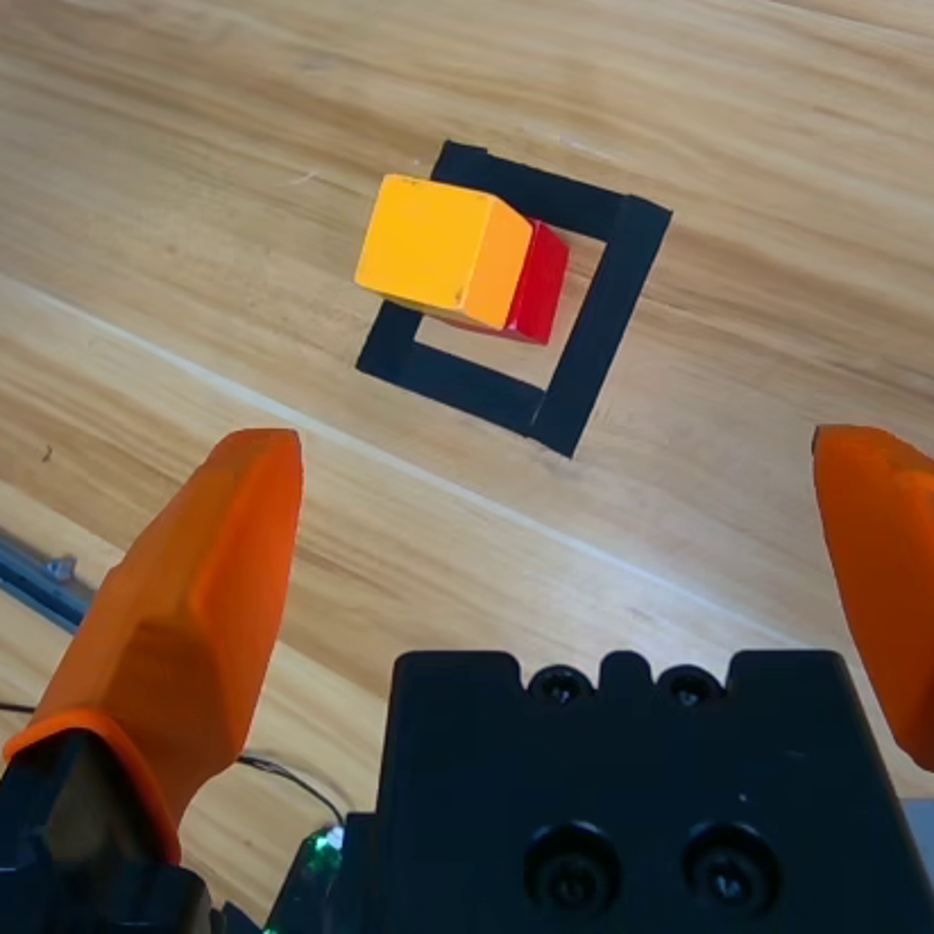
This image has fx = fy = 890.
To grasp the yellow cube, the gripper must open about 52 millimeters.
